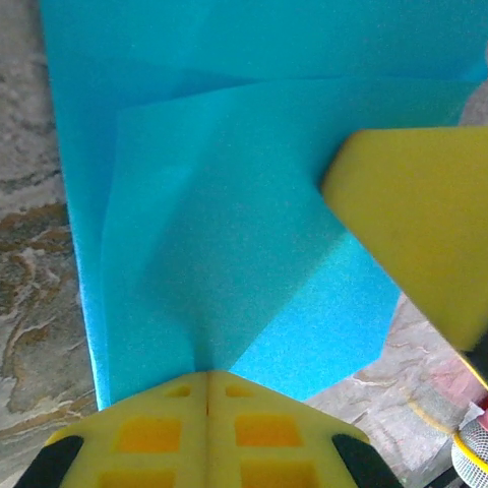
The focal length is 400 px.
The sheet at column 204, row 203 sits 49 millimeters from the gripper's fingertips.
